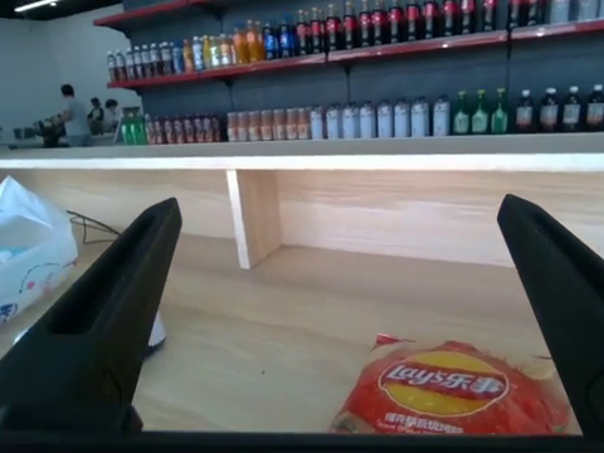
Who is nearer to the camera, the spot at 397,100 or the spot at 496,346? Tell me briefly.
The spot at 496,346 is the nearer one.

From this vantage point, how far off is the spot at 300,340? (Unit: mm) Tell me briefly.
It's roughly 438mm from the lens.

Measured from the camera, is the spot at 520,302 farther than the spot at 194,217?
No.

